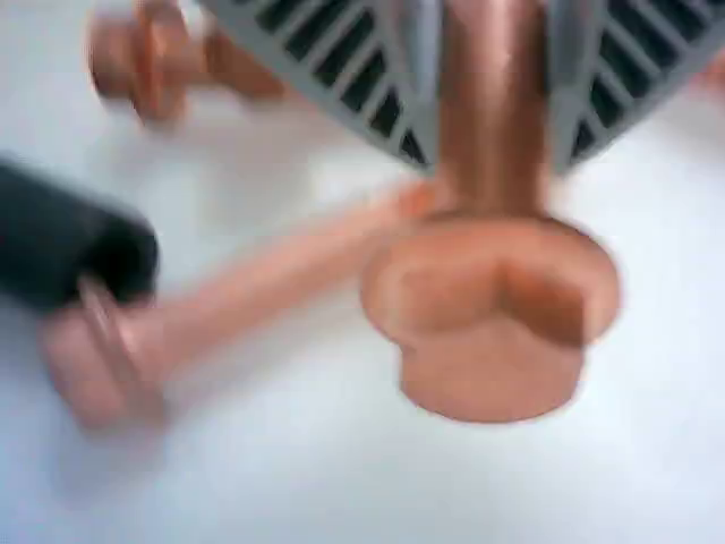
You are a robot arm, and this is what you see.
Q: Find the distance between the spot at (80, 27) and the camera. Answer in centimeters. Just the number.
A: 15.7
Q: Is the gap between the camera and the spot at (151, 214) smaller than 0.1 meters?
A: No
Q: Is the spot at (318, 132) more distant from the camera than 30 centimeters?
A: No
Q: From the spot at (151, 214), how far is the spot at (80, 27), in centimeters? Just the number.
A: 6.1
